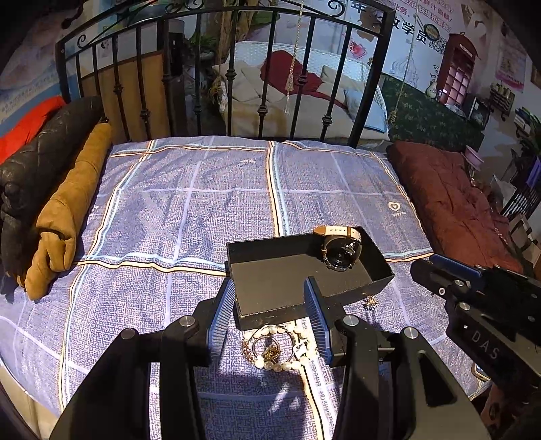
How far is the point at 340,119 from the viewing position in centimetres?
112.9

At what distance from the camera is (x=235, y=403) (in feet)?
0.483

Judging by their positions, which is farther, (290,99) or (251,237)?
(290,99)

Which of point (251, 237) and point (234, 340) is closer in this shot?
point (234, 340)

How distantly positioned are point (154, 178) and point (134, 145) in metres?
0.202

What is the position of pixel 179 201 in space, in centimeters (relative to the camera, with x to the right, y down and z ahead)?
(-15.3, -4.5, 32.6)

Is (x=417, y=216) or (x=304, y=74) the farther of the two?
(x=304, y=74)

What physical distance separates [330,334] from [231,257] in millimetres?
202

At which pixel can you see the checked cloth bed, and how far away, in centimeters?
(189, 203), 32.9 centimeters

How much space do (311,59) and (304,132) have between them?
77.3cm

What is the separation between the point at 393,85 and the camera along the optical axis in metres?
1.454

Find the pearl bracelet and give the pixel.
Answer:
(277, 348)

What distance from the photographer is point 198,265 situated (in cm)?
25.2

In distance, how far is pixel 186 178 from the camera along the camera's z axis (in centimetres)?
36.7

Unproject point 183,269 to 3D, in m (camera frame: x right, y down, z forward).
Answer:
(-0.110, 0.053, 0.244)

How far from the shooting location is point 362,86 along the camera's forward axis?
1259 mm

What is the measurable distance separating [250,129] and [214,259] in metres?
0.996

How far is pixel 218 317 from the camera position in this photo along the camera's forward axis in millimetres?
81

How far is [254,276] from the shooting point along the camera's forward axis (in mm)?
260
